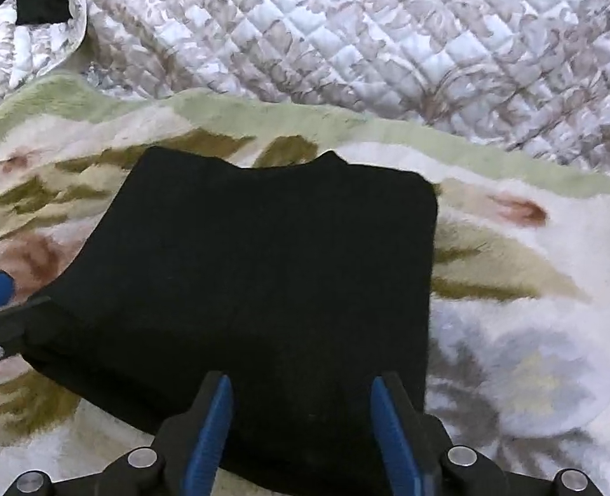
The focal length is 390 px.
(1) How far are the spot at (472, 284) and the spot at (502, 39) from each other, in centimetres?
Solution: ~26.1 centimetres
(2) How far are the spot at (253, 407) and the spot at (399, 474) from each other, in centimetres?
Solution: ~8.1 centimetres
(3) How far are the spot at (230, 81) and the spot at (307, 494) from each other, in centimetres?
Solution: ~43.1 centimetres
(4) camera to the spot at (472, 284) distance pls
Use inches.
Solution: ~8.7 inches
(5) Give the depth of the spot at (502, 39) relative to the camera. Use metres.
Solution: ~0.308 metres
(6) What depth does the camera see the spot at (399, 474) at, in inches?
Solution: ~3.0 inches
